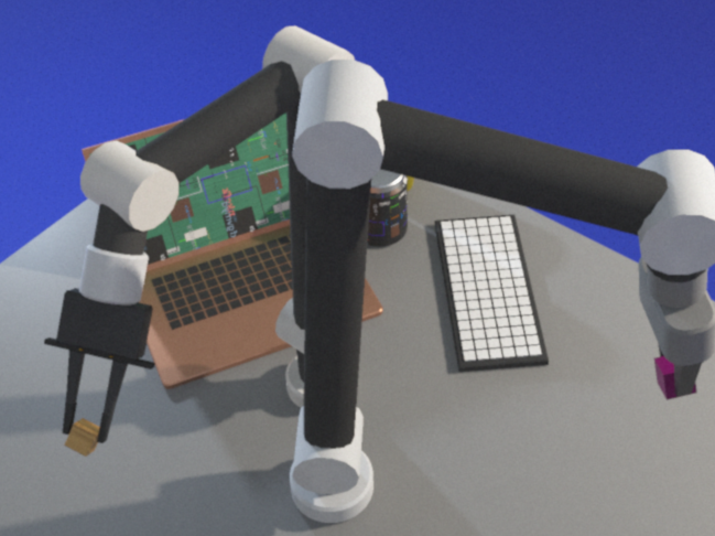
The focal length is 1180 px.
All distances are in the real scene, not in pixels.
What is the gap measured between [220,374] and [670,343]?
722 millimetres

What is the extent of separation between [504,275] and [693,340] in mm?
611

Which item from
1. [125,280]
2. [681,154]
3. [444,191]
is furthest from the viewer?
[444,191]

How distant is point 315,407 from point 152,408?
37.0 centimetres

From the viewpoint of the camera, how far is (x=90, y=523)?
155.8cm

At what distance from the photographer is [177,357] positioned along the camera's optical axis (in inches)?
67.96

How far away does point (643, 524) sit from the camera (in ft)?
5.01

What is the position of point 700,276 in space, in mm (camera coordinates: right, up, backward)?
(346, -8, -1190)

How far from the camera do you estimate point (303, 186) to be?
1.39m

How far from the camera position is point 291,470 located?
1.56 metres

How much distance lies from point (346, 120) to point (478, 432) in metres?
0.70

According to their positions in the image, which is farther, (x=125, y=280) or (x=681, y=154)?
(x=125, y=280)

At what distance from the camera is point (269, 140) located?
1856mm

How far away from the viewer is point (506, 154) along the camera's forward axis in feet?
3.61

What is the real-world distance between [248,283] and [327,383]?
49.0 cm

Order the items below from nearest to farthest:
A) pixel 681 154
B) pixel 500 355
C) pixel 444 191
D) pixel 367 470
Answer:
pixel 681 154 < pixel 367 470 < pixel 500 355 < pixel 444 191

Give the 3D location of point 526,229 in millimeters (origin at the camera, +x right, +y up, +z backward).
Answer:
(271, 61, -1893)

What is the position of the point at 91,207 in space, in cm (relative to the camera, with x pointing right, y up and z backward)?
(-44.2, 10.0, -196.5)

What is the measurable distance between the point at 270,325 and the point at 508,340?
352mm

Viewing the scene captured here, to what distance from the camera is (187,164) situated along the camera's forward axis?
4.115ft

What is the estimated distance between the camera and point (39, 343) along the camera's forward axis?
1.77 metres

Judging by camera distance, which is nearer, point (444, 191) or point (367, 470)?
point (367, 470)
